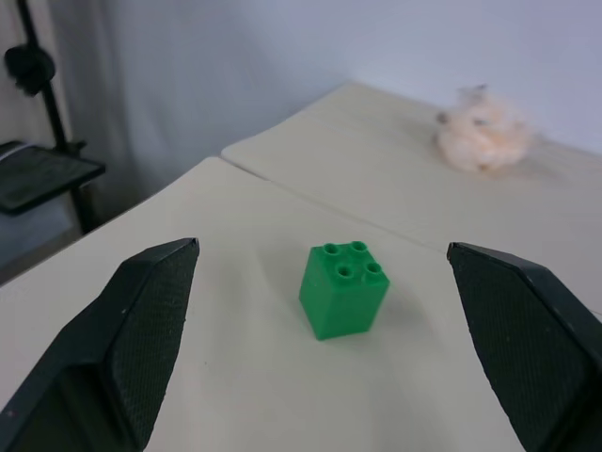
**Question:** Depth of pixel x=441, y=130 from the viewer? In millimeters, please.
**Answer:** 442

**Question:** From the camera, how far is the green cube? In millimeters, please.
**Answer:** 174

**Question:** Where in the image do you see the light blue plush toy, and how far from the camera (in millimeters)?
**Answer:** Light blue plush toy not found

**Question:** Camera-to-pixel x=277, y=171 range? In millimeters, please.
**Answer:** 322

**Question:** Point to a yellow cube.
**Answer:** Not visible

